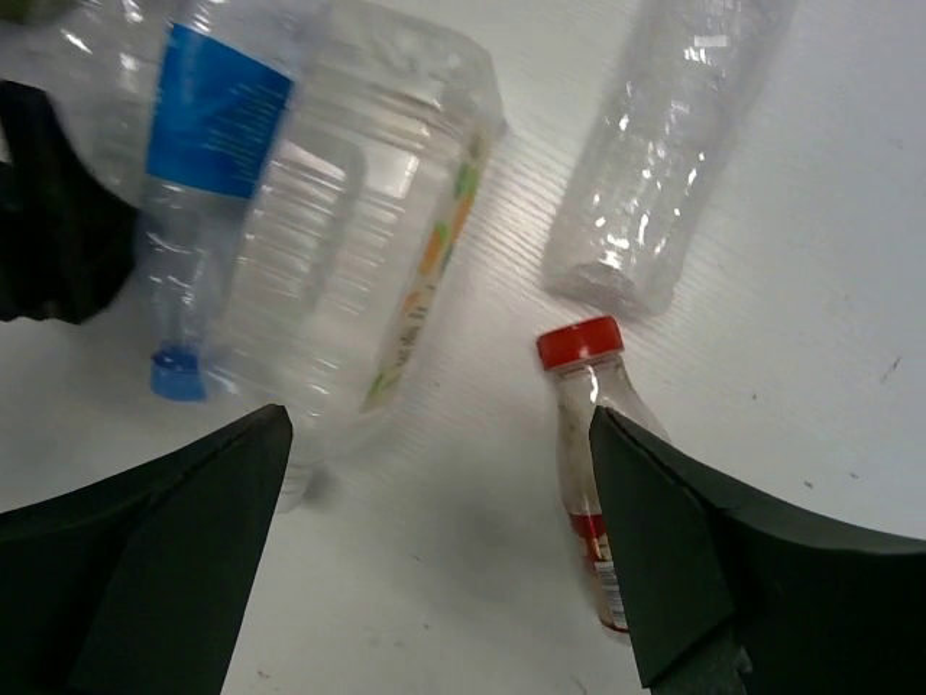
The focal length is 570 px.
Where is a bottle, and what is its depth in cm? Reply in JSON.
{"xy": [394, 122], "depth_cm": 23.0}
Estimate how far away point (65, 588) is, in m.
0.07
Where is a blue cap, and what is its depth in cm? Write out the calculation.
Pixel: (175, 365)
Edges: (178, 346), (178, 400)
Apparent span = 400 − 346 = 54 px
Actual span ≈ 2.9 cm
Depth = focal length × actual span / apparent span = 570 × 2.9 / 54 = 30.6 cm
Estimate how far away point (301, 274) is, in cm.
24.0
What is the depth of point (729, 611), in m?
0.07
